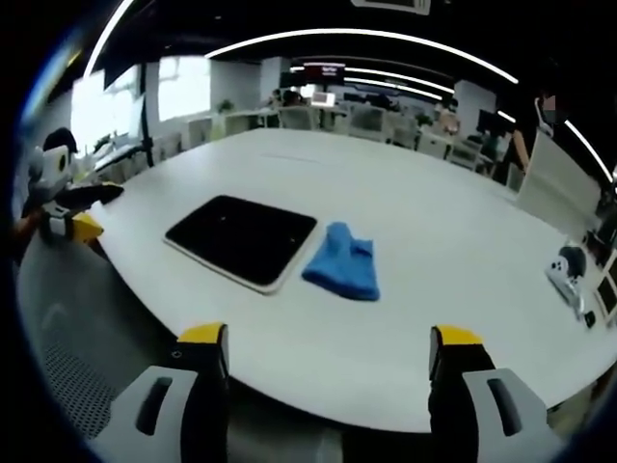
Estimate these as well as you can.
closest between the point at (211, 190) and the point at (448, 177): the point at (211, 190)
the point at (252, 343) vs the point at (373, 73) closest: the point at (252, 343)
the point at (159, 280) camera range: 21.0 cm
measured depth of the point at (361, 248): 26.7 cm
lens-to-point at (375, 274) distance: 23.9 cm
